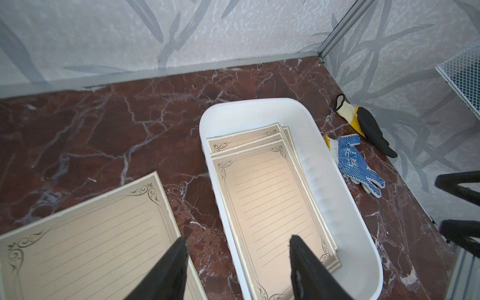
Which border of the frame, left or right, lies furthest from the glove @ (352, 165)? left
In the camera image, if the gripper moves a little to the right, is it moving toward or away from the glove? toward
